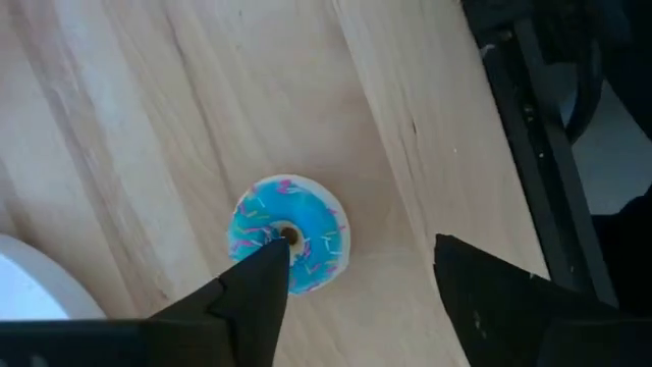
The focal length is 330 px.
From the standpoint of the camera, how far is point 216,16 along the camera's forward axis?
0.436 feet

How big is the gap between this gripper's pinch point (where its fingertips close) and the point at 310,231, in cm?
2.0

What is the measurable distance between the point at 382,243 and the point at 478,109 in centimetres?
6.3

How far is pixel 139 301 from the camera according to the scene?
161 millimetres

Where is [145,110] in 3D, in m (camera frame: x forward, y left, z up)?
(0.145, 0.081, 0.034)

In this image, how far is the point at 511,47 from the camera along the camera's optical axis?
11.3 centimetres

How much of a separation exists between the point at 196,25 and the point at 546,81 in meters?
0.135

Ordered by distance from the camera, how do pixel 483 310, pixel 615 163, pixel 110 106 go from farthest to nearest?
pixel 110 106, pixel 615 163, pixel 483 310

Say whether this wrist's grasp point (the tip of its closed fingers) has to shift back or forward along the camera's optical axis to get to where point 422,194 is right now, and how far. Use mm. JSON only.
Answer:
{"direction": "forward", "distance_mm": 20}

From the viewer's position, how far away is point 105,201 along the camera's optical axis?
15.5cm

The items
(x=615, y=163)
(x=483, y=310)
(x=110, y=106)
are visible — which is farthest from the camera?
(x=110, y=106)

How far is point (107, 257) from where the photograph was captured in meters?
0.160

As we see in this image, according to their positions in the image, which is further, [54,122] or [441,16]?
[54,122]

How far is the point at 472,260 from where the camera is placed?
8.3 centimetres

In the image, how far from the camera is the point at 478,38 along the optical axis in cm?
11.5

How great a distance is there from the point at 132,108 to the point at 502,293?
15.6 centimetres

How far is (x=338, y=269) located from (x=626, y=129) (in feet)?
0.364

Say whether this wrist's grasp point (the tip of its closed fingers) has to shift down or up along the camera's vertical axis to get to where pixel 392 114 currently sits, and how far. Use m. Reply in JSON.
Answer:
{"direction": "up", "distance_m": 0.047}

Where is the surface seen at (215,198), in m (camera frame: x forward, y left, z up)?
(0.145, 0.050, -0.005)

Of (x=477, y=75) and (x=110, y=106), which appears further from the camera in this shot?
(x=110, y=106)

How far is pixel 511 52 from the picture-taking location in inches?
4.47

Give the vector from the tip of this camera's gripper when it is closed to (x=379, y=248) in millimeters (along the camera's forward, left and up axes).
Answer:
(26, -11, -6)

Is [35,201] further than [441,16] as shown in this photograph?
Yes

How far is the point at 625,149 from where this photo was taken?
0.113m

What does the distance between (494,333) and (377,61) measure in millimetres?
97

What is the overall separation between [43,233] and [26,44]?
9.0 cm

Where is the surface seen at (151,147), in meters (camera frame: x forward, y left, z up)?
(0.147, 0.079, 0.018)
